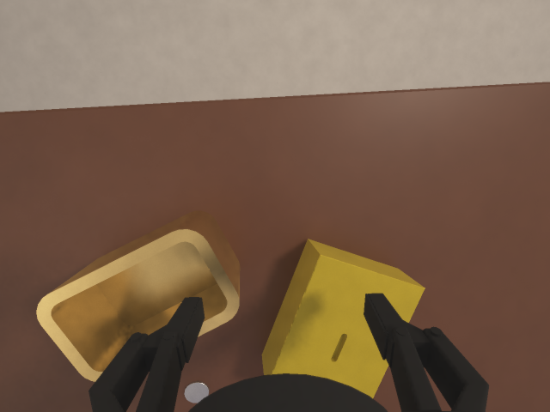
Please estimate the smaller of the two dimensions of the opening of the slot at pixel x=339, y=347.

0.5 centimeters

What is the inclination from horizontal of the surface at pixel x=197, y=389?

0°

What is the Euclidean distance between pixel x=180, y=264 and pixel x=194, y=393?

11.6 centimeters

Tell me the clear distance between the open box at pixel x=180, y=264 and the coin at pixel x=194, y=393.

6.3 centimeters

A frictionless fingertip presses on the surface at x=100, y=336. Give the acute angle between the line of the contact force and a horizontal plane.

0°

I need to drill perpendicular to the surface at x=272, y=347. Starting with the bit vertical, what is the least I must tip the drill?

90°

